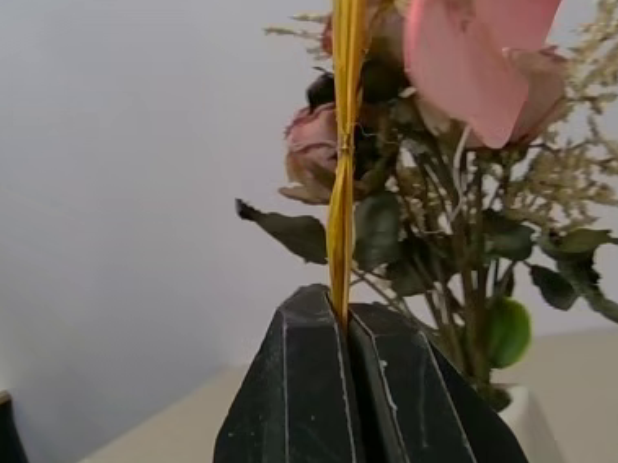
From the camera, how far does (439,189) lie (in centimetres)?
22.2

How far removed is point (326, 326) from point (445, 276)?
0.528ft

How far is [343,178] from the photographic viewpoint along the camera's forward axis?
0.093m

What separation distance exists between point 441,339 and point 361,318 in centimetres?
16.0

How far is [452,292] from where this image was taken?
23.7 cm

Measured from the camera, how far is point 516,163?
220 mm

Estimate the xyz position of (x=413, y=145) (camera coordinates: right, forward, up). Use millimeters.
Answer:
(35, 219, 28)

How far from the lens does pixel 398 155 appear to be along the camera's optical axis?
0.734 ft

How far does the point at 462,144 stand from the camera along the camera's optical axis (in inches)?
8.18

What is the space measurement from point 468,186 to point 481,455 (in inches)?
6.44

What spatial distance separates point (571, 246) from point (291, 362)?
0.160 metres

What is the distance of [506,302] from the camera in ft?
0.745

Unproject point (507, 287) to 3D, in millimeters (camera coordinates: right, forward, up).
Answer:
(71, 232, -20)

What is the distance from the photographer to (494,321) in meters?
0.225

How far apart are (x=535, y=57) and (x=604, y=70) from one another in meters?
0.056

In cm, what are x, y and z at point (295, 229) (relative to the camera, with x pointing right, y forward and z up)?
(-0.4, 22.9, 0.1)

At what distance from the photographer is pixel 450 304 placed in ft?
0.764

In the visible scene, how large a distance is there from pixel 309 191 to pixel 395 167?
0.035m
